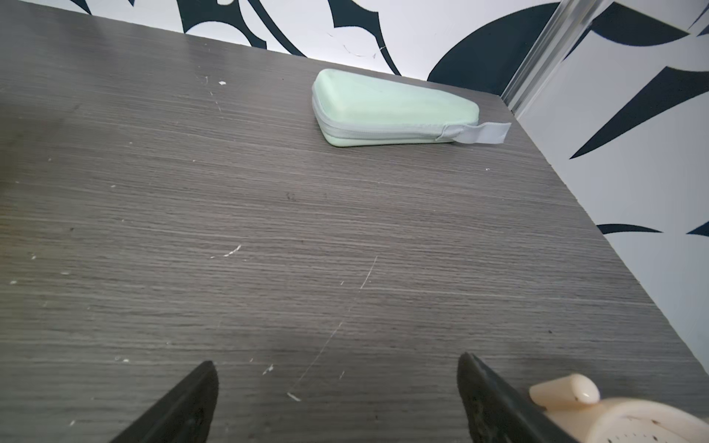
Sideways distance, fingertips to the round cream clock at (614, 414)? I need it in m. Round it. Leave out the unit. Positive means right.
0.12
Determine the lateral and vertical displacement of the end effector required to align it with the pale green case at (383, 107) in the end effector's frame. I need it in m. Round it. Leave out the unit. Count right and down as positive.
0.04, -0.07
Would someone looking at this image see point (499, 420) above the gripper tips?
no
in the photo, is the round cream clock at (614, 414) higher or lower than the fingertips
lower
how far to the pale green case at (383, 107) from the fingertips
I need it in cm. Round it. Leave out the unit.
20
